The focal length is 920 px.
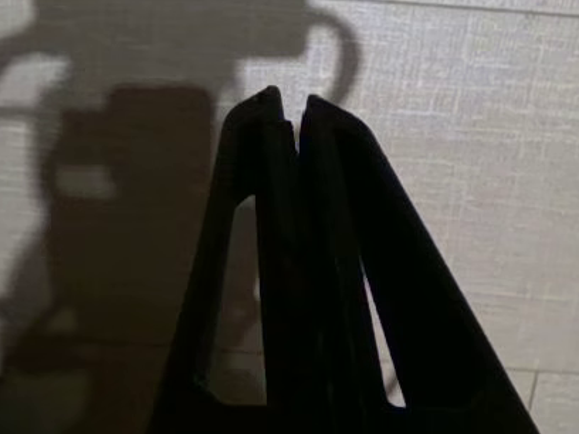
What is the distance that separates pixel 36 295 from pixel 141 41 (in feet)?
0.50

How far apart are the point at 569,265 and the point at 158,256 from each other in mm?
218

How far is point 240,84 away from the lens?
17.62 inches

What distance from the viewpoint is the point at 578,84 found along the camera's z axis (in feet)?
1.50

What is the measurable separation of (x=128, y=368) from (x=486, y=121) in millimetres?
234

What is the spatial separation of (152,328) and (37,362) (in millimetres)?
69

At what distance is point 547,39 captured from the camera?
1.465 ft

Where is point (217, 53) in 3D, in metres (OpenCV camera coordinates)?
(-0.036, -0.081, 0.441)

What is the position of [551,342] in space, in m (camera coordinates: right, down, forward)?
(0.142, 0.067, 0.516)

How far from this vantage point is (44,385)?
1.680 feet

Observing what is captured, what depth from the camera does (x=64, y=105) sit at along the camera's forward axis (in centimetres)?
44.7

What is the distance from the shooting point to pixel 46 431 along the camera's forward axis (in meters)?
0.53

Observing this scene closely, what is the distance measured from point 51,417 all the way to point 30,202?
0.436 ft

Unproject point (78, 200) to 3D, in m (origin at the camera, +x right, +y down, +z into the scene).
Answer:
(-0.110, -0.009, 0.469)

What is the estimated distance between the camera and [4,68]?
17.25 inches

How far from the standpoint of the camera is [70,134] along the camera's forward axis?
454mm

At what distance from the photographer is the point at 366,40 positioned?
44.2 cm
